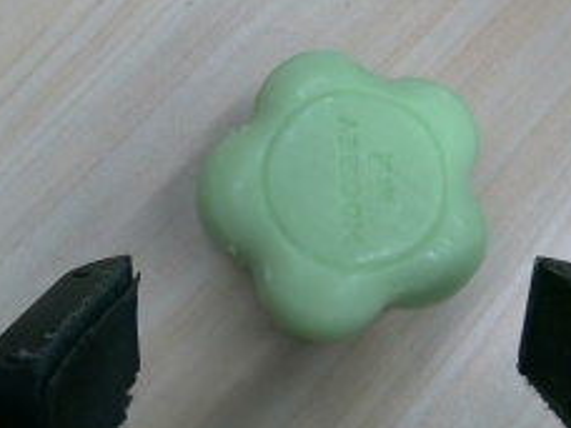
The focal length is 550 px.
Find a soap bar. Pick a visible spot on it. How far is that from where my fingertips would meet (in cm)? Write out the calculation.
Where the fingertips would meet: pixel (329, 291), depth: about 11.4 cm
Soap bar: pixel (339, 208), depth: about 11.1 cm
Ahead = object depth - fingertip depth = 11.1 - 11.4 = -0.3 cm
Right of the fingertips: about 0.2 cm
Down from the fingertips: about -1.7 cm
Straight-line distance = sqrt(ahead^2 + right^2 + down^2) = sqrt((-0.3)^2 + 0.2^2 + (-1.7)^2) = 1.7 cm
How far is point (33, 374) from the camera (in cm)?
6.3
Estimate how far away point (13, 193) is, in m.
0.144
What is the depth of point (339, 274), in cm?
11.0
